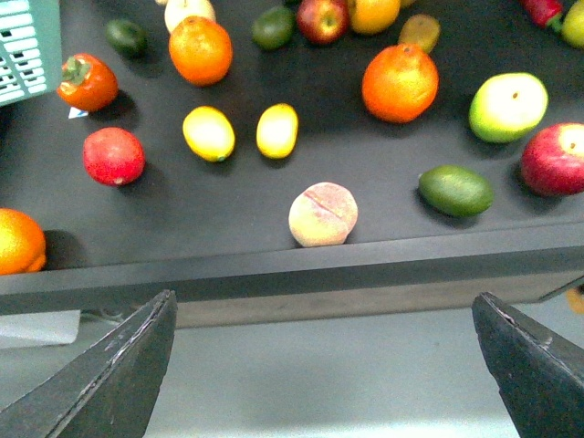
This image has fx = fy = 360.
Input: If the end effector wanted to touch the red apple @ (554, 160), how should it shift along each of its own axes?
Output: Move the gripper 26.8 cm right, 6.3 cm down and 28.8 cm forward.
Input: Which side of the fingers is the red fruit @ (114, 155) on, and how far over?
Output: Probably 23.3 cm left.
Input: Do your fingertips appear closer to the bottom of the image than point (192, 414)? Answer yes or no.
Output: No.
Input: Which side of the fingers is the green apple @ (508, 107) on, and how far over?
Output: Probably 24.3 cm right.
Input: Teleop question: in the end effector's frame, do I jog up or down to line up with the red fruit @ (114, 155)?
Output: Move down.
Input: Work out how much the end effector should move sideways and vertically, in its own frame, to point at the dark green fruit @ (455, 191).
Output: You'd move 16.9 cm right and 9.8 cm down.
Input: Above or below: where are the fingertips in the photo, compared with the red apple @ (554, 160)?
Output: The fingertips appear below the red apple @ (554, 160) in the photo.
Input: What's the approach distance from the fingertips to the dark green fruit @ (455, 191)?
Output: About 28.4 cm, forward only.
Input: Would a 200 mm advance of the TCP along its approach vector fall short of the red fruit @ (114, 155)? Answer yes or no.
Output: Yes.
